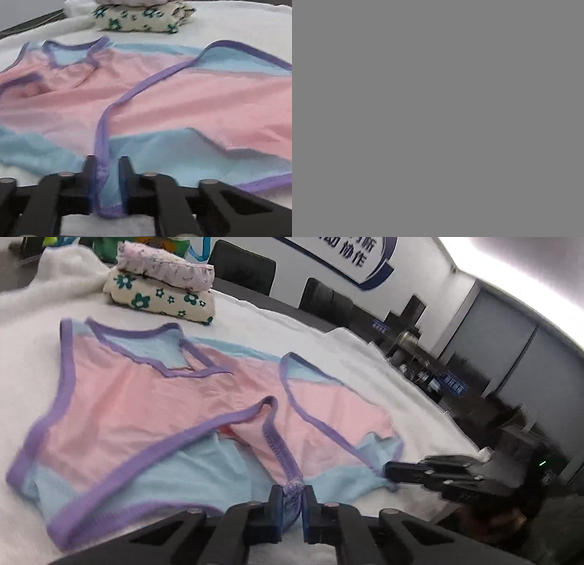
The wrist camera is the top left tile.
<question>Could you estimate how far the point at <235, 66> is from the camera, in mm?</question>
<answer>About 304 millimetres</answer>
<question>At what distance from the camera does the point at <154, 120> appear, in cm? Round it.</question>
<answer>About 23 centimetres</answer>
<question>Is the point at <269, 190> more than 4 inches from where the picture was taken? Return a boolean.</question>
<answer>True</answer>
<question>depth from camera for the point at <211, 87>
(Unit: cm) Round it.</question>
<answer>About 26 centimetres</answer>
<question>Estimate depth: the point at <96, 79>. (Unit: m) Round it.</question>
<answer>About 0.32 metres</answer>
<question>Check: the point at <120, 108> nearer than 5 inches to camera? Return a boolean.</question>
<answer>False</answer>
